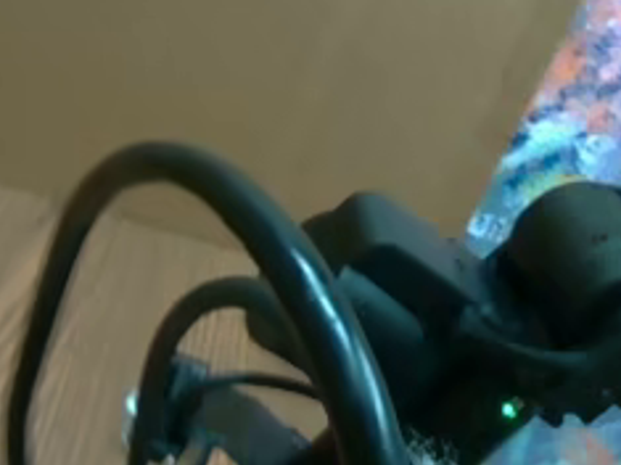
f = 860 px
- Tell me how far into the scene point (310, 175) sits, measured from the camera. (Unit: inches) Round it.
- 37 in
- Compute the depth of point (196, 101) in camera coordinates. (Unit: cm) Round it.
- 90 cm
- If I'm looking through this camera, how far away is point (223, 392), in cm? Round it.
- 37 cm
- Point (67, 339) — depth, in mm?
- 783 mm
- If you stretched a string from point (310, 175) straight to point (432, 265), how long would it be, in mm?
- 633 mm
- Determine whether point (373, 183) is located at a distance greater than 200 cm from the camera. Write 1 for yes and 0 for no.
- 0
